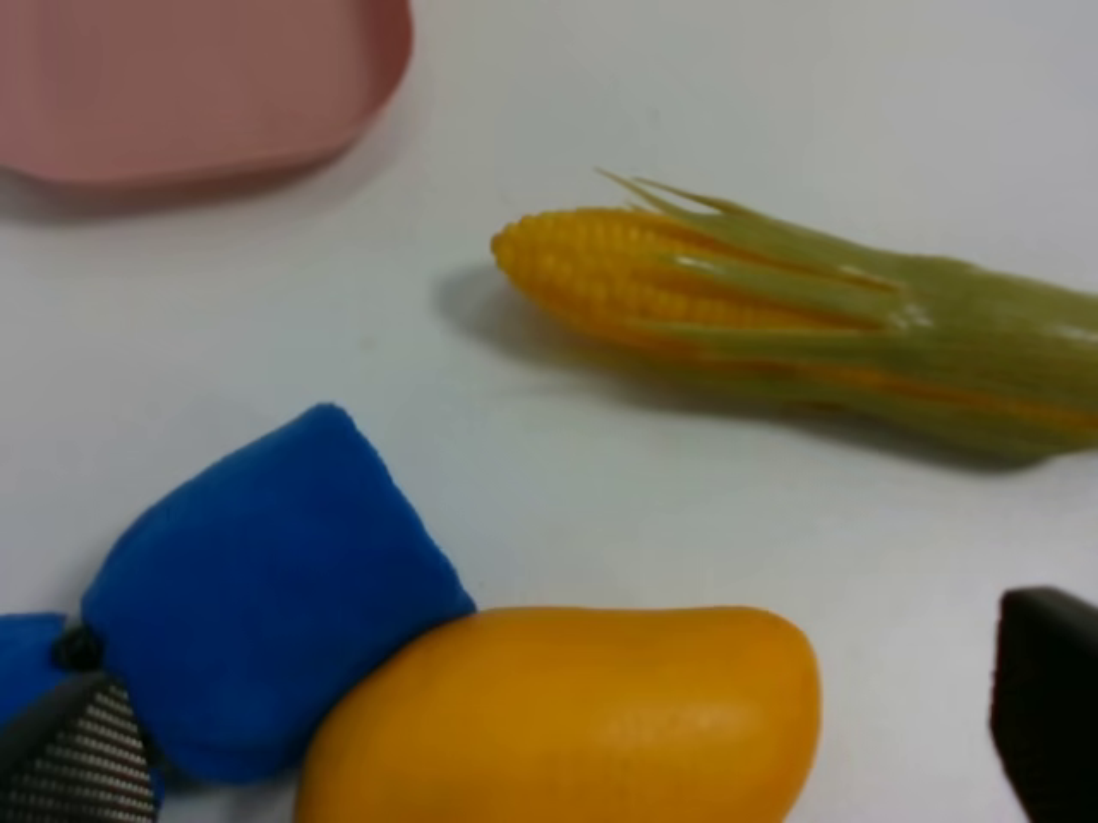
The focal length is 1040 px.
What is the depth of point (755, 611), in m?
0.27
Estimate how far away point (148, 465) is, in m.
0.28
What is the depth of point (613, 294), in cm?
29.0
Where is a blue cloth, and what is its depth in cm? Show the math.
Position in the image: (271, 582)
Edges: (188, 482), (335, 701)
Apparent size = sqrt((335 - 188)^2 + (701 - 482)^2) = 264 px
Physical size: about 6.2 cm
Distance from the camera = focal length * physical size / apparent size = 1040 * 6.2 / 264 = 24.4 cm
